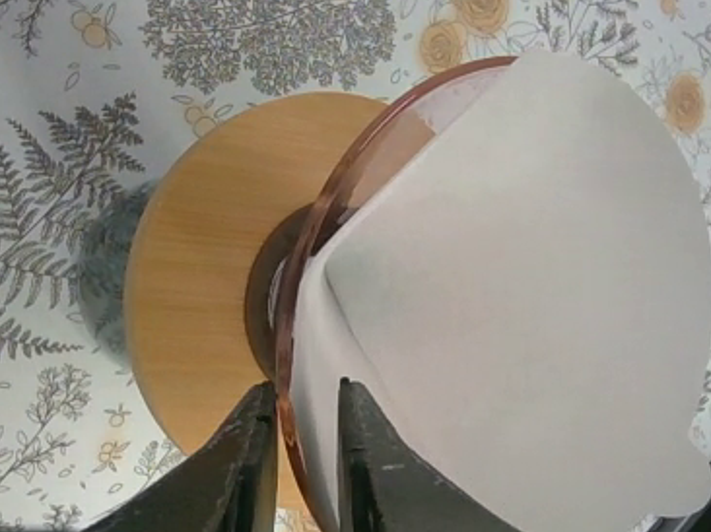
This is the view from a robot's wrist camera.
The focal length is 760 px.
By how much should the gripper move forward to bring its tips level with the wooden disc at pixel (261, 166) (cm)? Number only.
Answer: 7.7
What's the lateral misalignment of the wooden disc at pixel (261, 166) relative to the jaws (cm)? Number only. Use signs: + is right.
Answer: -1.2
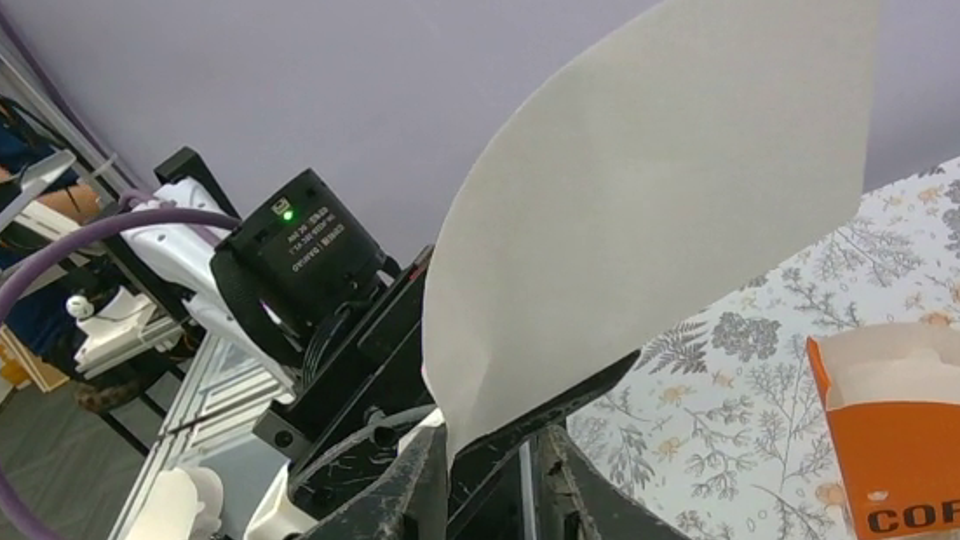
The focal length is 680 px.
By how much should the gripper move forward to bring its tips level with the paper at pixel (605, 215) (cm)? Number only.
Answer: 2.4
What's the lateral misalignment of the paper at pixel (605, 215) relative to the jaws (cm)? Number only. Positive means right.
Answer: 2.3
